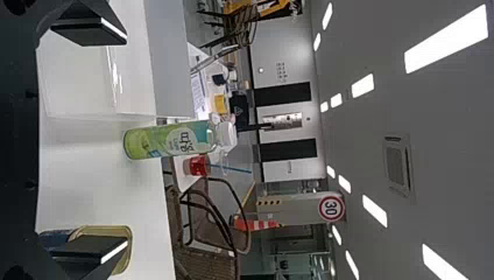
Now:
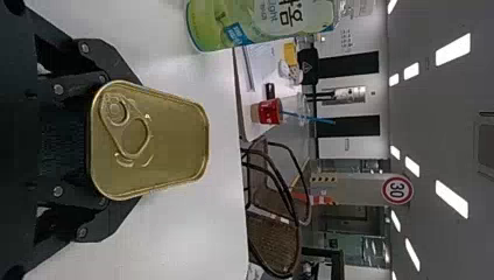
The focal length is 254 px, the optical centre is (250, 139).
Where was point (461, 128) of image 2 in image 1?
[376, 150]
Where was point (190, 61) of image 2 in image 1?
[125, 172]
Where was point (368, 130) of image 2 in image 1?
[307, 152]
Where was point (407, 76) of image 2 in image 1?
[333, 104]
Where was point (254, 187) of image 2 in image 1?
[195, 223]
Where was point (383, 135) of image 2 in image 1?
[320, 157]
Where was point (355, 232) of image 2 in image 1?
[304, 251]
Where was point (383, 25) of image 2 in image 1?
[312, 60]
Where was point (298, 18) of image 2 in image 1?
[191, 149]
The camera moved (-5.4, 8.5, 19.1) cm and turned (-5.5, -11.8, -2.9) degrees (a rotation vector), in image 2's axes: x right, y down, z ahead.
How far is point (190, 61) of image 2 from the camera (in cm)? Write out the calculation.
Match in image 1: (125, 172)
Lens distortion: small
With the camera's turn undone = (125, 172) rotated by (5.5, 11.8, 2.9) degrees = (185, 141)
Parallax in y = 141 − 61 = 80 px
Pixels from centre = 141 − 139 = 2 px
Depth = (focal length × move down − pixels from centre × move ahead) / parallax = (254 × 8.5 − 2 × 19.1) / 80 = (2159 − 38.2) / 80 = 2120.8 / 80 = 26.5 cm
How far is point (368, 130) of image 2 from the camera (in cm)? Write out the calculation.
Match in image 1: (307, 152)
Lens distortion: small
With the camera's turn undone = (307, 152) rotated by (5.5, 11.8, 2.9) degrees = (365, 132)
Parallax in x = 365 − 368 = -3 px, too small to triangulate
Estimated depth ≈ 793.5 cm
